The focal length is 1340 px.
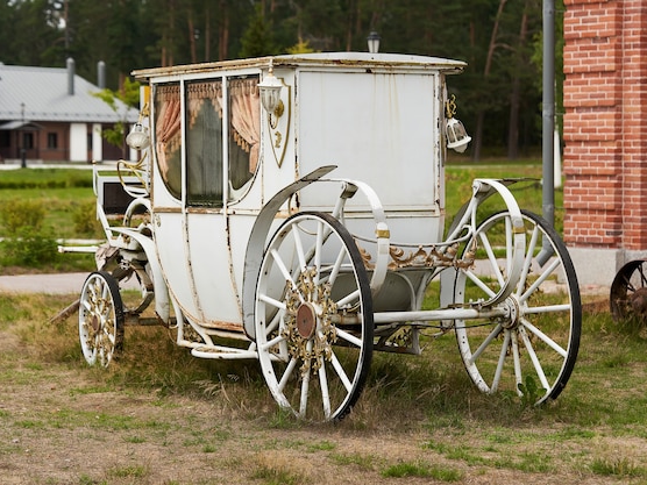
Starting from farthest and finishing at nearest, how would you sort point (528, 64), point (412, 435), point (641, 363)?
point (528, 64) > point (641, 363) > point (412, 435)

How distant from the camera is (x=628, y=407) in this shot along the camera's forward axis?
898 cm

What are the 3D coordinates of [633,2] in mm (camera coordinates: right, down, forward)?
(3520, -2721, 15214)

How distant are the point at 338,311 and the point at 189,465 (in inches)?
63.1

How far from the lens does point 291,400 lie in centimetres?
855

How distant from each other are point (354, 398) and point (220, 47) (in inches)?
2754

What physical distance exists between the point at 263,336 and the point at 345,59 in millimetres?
1872

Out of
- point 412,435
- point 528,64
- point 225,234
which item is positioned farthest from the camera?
point 528,64

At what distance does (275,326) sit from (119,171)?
2884 mm

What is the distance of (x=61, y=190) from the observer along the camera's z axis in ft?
140

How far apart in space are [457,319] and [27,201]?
16045mm

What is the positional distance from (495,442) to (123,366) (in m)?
3.45

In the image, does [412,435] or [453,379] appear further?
[453,379]

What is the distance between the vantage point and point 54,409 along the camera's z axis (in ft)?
29.2

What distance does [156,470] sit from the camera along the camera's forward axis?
6.91 metres

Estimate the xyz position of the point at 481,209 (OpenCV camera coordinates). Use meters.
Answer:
(2.64, -0.55, 22.46)

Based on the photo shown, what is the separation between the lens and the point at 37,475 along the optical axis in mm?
6866

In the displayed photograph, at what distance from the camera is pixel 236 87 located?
9117 mm

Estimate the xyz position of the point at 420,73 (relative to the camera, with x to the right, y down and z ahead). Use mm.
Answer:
(659, -1145, 9094)

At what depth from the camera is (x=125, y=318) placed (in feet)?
34.5

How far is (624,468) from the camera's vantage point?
6857 mm

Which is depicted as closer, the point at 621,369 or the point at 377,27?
the point at 621,369
